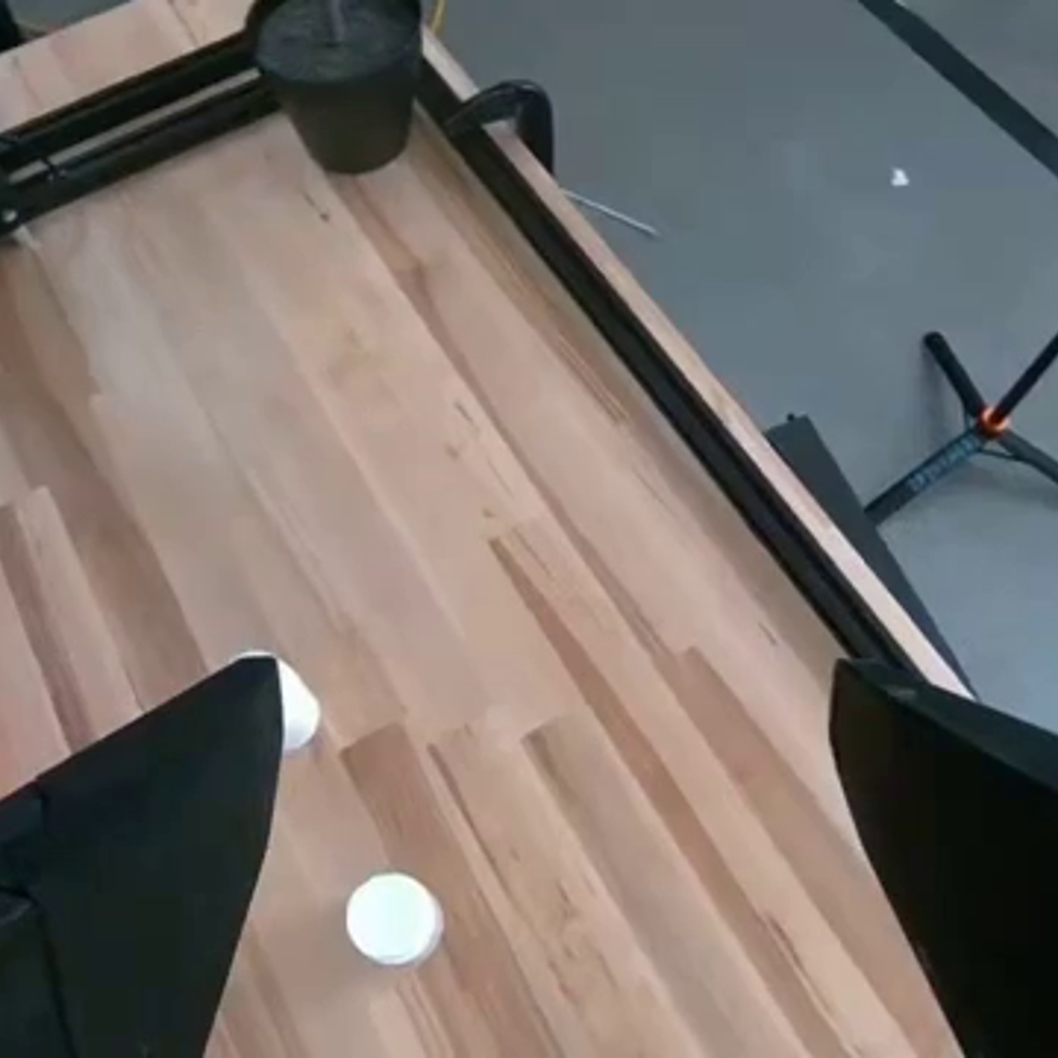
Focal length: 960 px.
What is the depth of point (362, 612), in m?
0.564
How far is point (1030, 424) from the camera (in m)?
1.553
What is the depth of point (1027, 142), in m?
1.812
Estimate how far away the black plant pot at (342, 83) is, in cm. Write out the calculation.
Real span ≈ 9.7 cm
Opposite edges: (271, 86), (415, 86)
Apparent span = 415 − 271 = 144 px
Distance = focal length × real span / apparent span = 960 × 9.7 / 144 = 64.7 cm
